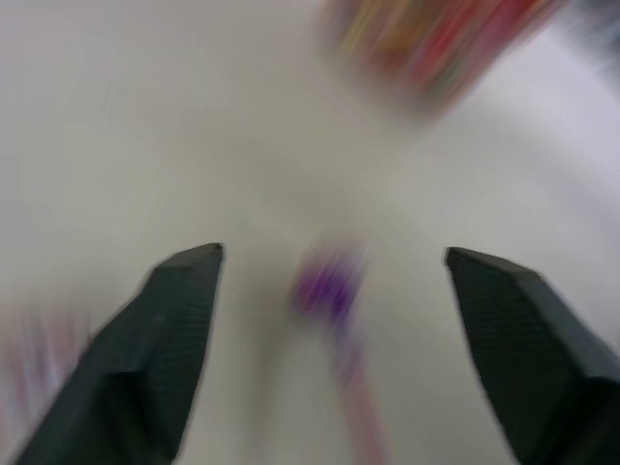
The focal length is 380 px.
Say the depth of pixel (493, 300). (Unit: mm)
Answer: About 79 mm
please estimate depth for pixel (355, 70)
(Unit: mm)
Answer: About 272 mm
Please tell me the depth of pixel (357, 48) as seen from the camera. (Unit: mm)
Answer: About 272 mm
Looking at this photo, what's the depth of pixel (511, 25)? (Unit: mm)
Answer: About 223 mm
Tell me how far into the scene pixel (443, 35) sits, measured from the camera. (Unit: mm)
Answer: About 236 mm
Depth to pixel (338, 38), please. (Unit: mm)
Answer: About 279 mm
